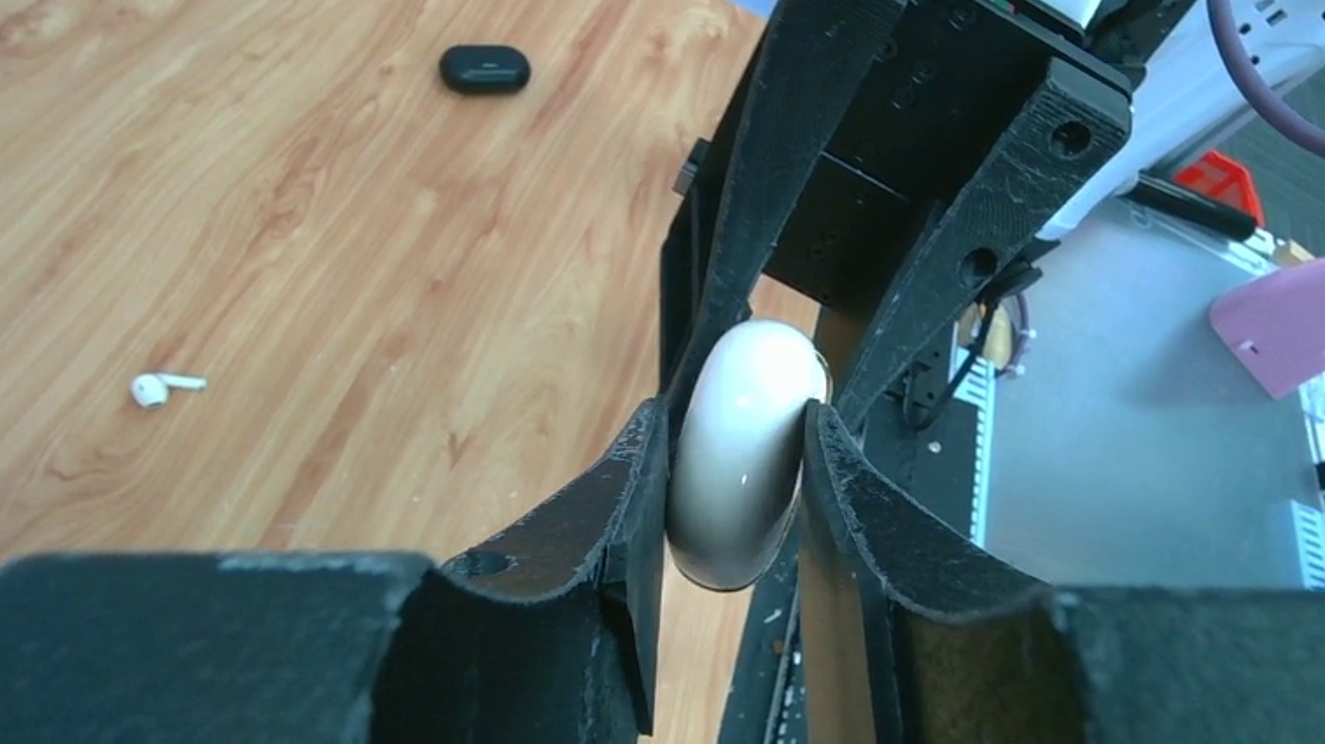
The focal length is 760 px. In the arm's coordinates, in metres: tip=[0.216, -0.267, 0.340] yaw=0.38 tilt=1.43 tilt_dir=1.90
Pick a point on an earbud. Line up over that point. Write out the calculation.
Earbud: at (153, 386)
Going straight down, the gripper lands at: (546, 643)
Gap right in the image ≈ -0.224 m
Gap up in the image ≈ 0.114 m
Image right, in the arm's axes = (cos(yaw), sin(yaw)) = (cos(0.38), sin(0.38)) = (0.929, 0.371)
Image up, in the arm's axes = (-sin(yaw), cos(yaw)) = (-0.371, 0.929)
Move = gap right * image right + gap up * image up = -0.224 * (0.929, 0.371) + 0.114 * (-0.371, 0.929) = (-0.250, 0.023) m
Target = tip + move = (0.216, -0.267) + (-0.250, 0.023) = (-0.034, -0.244) m
Length of the move = sqrt((-0.250)^2 + 0.023^2) = 0.251 m
Lined up before moving (within 0.02 m)? 0.251 >= 0.02, so no
